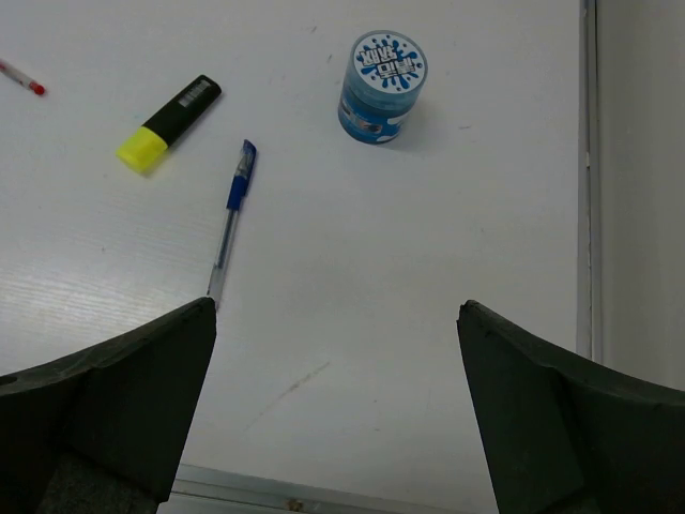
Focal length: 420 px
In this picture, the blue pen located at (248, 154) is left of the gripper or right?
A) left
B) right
A
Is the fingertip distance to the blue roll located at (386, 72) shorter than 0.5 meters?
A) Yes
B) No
A
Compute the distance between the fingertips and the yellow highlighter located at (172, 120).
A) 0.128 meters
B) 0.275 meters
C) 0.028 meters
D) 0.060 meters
B
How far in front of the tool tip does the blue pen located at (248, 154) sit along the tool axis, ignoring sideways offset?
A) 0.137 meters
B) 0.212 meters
B
